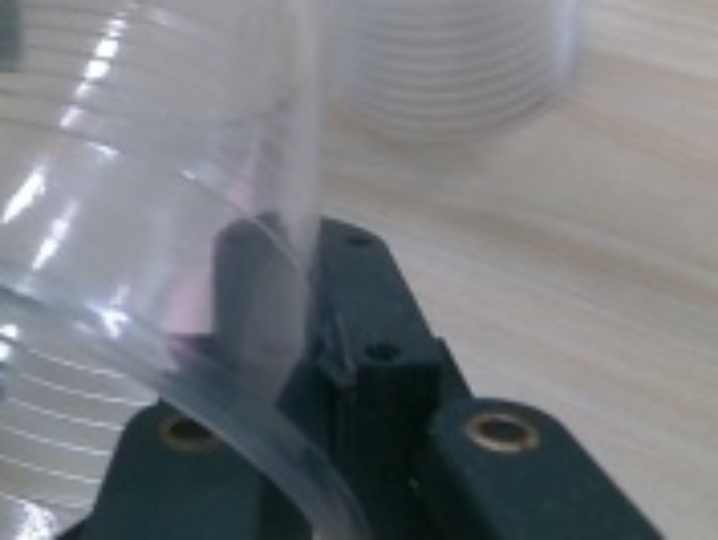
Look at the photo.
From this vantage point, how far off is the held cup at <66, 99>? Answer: 8.5 cm
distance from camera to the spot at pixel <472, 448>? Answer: 7.4 cm
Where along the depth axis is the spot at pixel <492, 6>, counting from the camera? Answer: 21.4 cm
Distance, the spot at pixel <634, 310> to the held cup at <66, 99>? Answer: 15.0 cm
